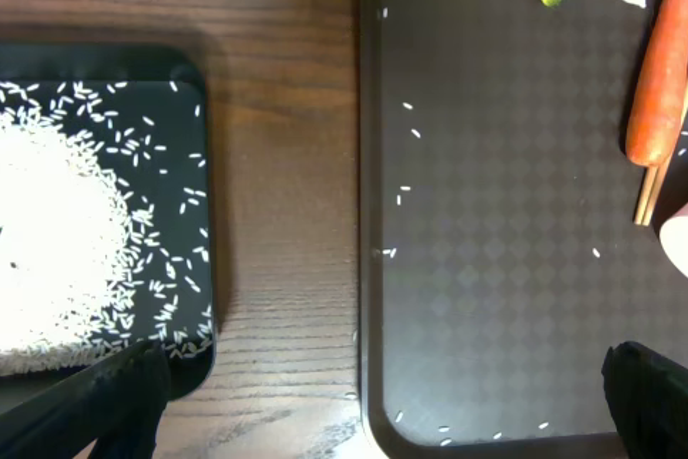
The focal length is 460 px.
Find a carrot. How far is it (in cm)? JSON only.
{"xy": [654, 121], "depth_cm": 28.9}
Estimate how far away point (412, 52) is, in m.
0.291
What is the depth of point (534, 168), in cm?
30.3
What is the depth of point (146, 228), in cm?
26.9
